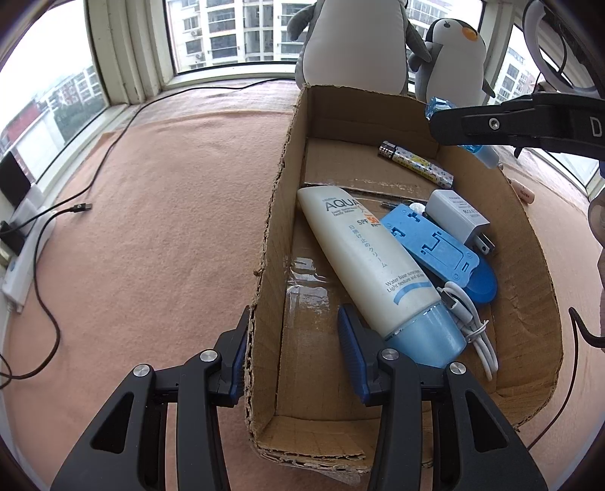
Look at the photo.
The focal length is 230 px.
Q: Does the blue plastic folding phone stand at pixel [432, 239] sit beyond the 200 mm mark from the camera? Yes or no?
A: no
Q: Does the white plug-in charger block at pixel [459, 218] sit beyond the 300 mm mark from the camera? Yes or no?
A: no
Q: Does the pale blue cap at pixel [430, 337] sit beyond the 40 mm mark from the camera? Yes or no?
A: yes
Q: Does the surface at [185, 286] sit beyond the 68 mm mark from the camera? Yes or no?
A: yes
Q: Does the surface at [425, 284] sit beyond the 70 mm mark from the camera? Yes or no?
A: yes
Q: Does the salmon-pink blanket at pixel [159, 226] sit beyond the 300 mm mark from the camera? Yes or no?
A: no
